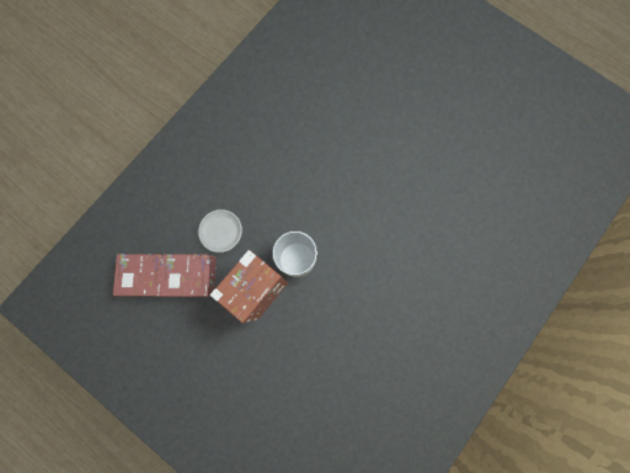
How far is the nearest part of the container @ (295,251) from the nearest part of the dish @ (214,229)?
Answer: 7 cm
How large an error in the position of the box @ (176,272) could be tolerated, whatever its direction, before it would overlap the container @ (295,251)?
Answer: 10 cm
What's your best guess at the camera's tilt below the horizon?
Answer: 80 deg
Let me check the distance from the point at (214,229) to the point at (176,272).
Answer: 10 cm
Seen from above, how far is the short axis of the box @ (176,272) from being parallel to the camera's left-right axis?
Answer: 90 deg
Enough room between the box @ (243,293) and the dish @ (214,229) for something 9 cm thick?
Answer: no
